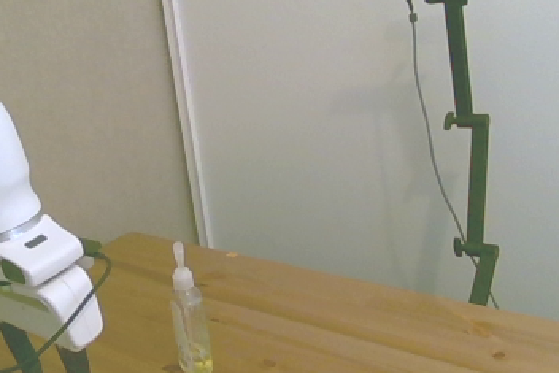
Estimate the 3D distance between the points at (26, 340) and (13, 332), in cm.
2.1
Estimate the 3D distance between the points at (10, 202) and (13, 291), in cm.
10.7
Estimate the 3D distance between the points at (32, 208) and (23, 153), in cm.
5.6
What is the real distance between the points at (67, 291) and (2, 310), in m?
0.129
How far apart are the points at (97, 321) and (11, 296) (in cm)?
10.4
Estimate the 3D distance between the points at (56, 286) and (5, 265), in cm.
5.3
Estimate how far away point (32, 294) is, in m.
0.623
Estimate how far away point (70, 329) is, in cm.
59.3
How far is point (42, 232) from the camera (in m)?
0.619
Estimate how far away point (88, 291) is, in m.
0.608
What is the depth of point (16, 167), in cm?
59.9
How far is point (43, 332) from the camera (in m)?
0.634
